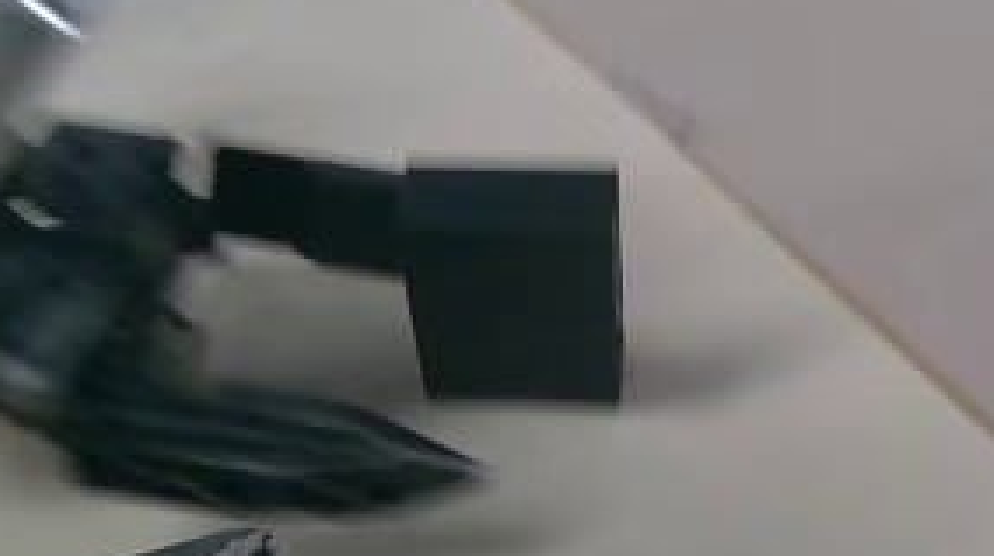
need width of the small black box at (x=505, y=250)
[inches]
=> 1.7 inches
